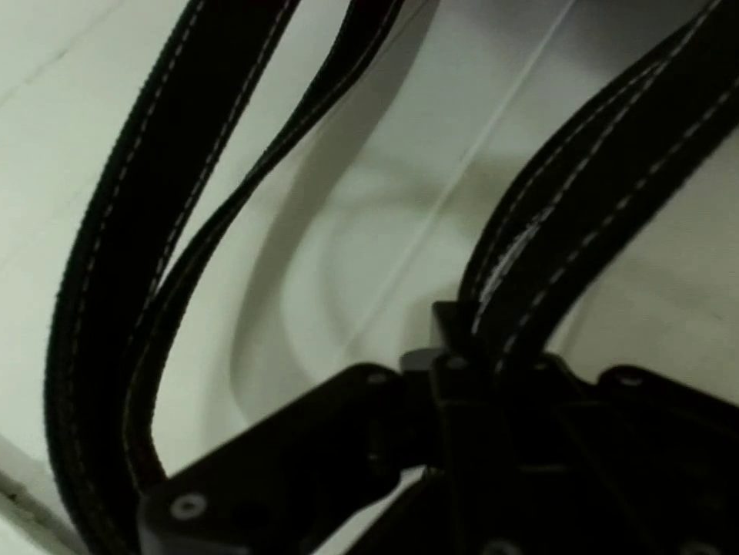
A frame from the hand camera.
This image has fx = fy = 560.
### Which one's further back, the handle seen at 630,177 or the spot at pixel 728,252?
spot at pixel 728,252

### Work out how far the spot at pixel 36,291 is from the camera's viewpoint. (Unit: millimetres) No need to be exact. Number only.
262

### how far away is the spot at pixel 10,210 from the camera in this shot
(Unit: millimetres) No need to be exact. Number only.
283

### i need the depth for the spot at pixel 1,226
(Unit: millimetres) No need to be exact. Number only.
279

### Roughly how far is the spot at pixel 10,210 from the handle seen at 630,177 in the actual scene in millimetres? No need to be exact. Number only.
290

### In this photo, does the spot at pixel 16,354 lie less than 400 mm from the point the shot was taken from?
Yes.

